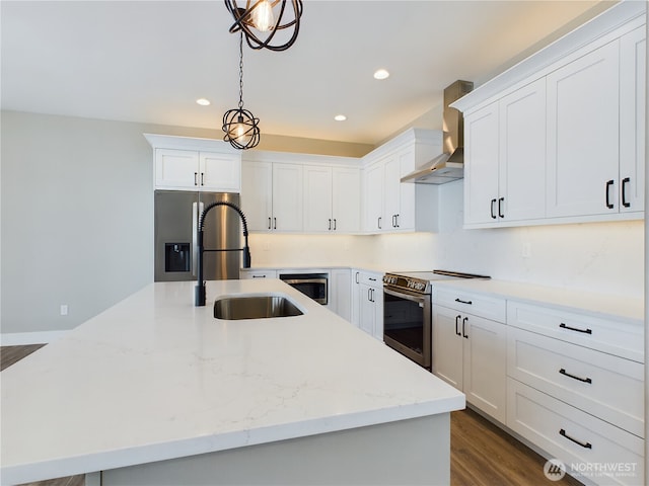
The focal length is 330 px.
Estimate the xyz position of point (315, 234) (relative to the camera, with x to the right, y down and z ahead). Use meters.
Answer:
(-0.13, -0.13, 4.79)

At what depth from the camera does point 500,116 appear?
2459 millimetres

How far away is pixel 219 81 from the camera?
319 cm

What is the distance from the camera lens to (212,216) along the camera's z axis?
3861 mm

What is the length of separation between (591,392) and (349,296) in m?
3.07

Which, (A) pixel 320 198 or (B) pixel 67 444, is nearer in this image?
(B) pixel 67 444

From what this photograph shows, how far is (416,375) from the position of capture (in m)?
0.81

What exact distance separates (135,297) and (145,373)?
3.98 feet

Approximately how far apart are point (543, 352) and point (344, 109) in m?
3.16

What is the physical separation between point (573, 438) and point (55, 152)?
5.67 m

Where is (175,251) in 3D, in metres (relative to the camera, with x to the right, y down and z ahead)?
(-1.75, 0.10, 3.84)

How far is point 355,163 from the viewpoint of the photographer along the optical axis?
4.80 m

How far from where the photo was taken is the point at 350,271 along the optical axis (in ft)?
14.8

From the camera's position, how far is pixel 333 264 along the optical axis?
4988 mm

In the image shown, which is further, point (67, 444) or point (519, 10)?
point (519, 10)

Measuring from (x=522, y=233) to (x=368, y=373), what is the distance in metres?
2.32

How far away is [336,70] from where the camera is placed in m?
2.99

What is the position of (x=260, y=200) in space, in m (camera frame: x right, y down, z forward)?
(-0.87, -0.57, 4.39)

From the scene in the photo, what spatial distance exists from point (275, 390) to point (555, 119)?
7.59 feet

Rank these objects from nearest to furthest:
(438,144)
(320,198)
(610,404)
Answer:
(610,404)
(438,144)
(320,198)

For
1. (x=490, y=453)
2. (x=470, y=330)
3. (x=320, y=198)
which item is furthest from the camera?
(x=320, y=198)

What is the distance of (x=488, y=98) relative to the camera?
2566 mm

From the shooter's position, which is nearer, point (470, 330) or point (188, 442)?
point (188, 442)
